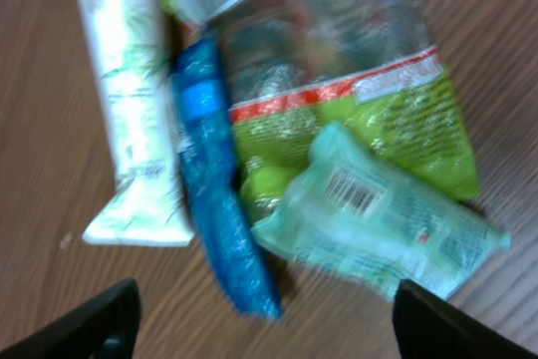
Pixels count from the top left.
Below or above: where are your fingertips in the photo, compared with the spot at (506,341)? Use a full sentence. The fingertips appear above the spot at (506,341) in the photo.
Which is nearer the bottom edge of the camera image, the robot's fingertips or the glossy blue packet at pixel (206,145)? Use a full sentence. The robot's fingertips are nearer the bottom of the camera image than the glossy blue packet at pixel (206,145).
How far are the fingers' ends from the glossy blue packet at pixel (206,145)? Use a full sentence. The Euclidean distance from the gripper fingertips to the glossy blue packet is 12.0 cm.
